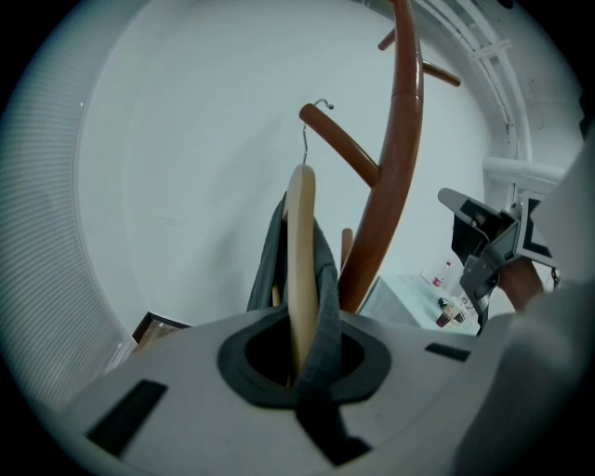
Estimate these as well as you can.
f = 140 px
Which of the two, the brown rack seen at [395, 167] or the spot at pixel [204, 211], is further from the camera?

the spot at pixel [204, 211]

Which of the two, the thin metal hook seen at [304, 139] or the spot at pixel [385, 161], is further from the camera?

the thin metal hook seen at [304, 139]

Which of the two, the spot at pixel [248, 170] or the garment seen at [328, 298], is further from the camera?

the spot at pixel [248, 170]

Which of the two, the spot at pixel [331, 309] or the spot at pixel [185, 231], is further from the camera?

the spot at pixel [185, 231]

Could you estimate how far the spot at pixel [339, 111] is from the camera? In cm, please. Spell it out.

forty-three centimetres

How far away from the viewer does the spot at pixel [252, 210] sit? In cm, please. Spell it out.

fifty-two centimetres

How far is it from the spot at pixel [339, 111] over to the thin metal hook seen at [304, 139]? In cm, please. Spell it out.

twenty centimetres

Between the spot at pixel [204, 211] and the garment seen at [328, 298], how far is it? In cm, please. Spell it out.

fifty-eight centimetres

